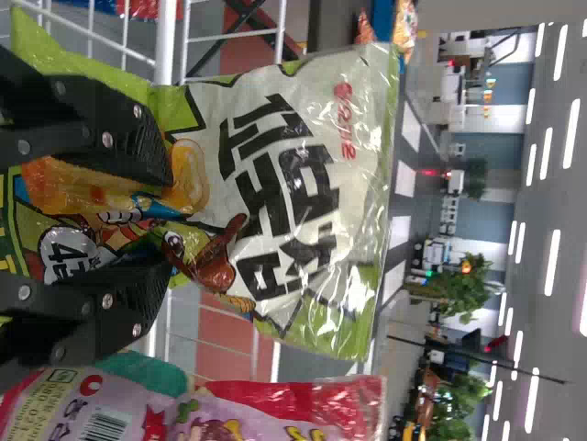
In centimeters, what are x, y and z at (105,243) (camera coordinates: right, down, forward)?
(-8.4, 1.1, 15.8)

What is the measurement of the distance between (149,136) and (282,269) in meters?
0.07

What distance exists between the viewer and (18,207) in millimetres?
151

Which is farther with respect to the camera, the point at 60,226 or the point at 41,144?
the point at 60,226

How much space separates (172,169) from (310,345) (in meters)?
0.10

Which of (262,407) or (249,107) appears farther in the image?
(262,407)

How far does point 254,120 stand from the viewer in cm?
14.5

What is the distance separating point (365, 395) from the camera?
23.1cm

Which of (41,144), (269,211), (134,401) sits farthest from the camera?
(134,401)

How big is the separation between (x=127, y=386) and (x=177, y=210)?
10.7 cm

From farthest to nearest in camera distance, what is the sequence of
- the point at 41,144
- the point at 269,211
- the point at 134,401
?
the point at 134,401
the point at 269,211
the point at 41,144

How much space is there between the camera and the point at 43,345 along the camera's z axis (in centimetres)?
10.3

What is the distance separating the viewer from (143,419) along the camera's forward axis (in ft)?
0.59

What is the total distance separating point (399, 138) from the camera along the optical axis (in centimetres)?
517.7

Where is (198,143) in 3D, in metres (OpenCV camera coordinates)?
(-0.043, -0.032, 0.155)

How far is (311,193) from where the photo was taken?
14.2 centimetres

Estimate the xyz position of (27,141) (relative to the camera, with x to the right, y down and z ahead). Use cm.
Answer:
(-6.9, -2.0, 9.2)

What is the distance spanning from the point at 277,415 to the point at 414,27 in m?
1.46

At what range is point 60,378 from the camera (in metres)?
0.18

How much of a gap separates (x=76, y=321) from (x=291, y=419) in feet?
0.48

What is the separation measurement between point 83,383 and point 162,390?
39 mm

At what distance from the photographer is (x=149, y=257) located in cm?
15.6
